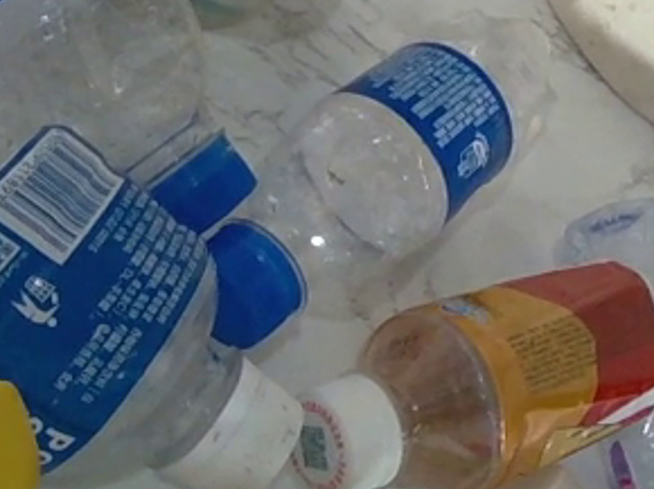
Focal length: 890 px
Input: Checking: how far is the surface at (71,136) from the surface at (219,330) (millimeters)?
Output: Roughly 64 mm
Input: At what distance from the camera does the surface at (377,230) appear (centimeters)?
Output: Roughly 24.9 cm
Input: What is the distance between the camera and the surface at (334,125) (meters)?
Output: Roughly 0.255 m
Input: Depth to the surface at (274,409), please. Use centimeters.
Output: Roughly 21.5 cm
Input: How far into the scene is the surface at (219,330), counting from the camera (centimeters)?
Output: Roughly 23.5 cm
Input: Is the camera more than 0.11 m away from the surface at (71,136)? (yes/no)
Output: Yes
